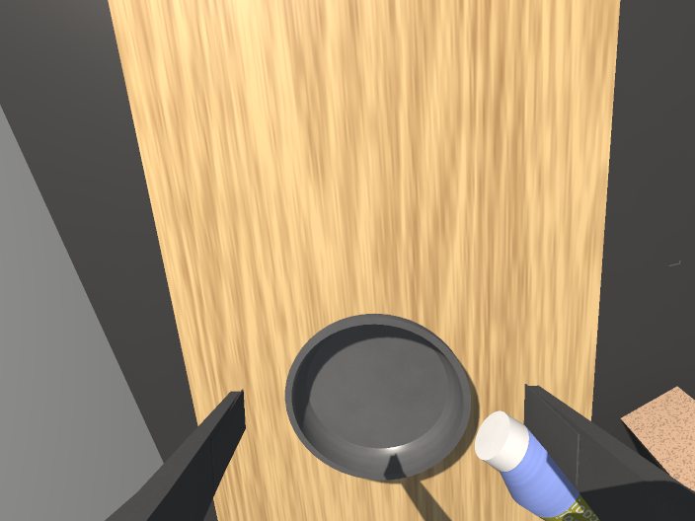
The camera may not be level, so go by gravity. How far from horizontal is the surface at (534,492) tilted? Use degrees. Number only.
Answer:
34
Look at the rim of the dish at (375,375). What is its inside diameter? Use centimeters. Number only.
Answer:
10.3
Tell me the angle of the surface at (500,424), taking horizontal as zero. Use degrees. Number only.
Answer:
90
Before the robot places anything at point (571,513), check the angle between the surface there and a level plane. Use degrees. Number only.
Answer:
7
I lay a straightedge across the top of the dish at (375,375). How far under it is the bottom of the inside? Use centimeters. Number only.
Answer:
1.6
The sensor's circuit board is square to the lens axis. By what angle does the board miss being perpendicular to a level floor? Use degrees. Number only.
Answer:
74
